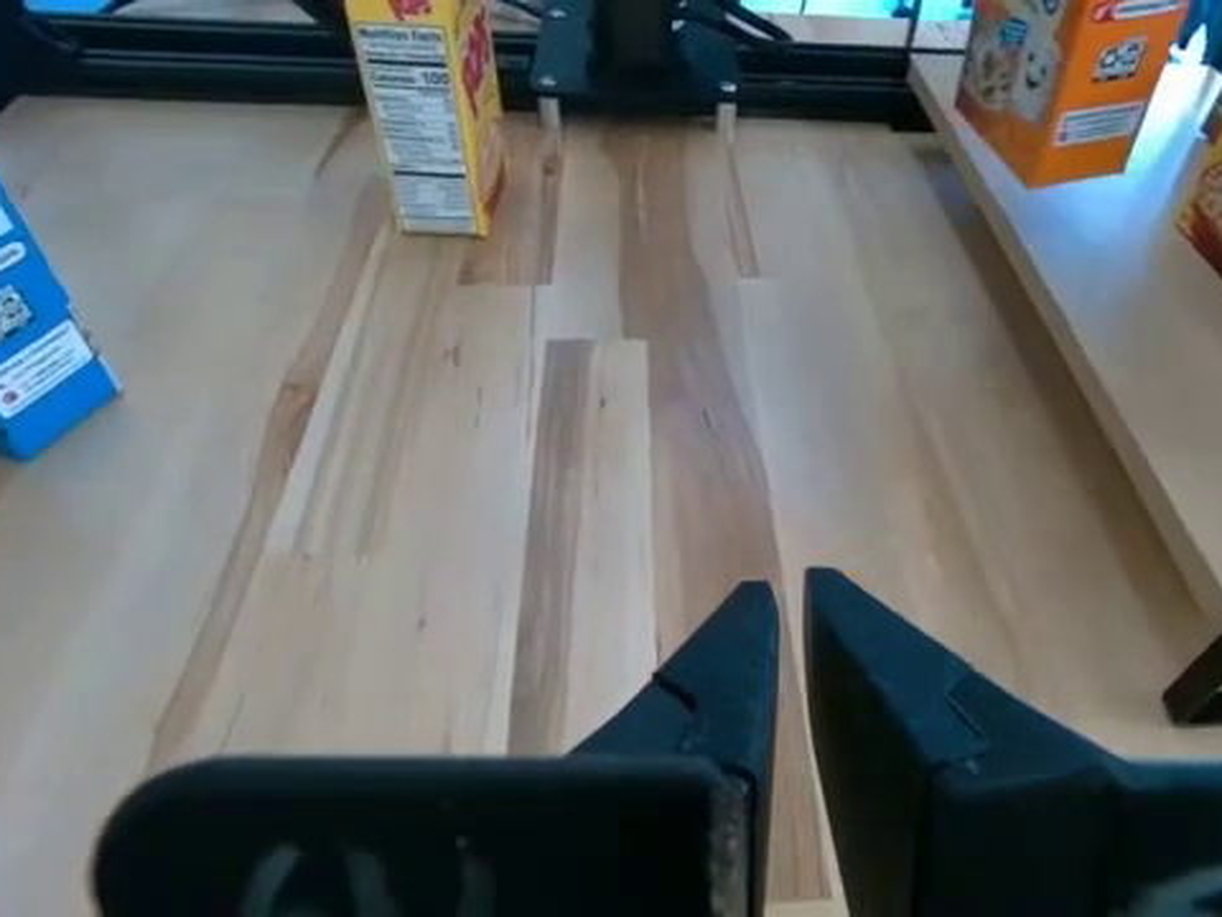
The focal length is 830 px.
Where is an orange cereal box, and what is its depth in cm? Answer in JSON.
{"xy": [1065, 54], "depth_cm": 32.8}
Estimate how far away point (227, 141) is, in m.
0.46
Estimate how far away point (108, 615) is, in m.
0.26
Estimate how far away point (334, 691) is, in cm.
24.7
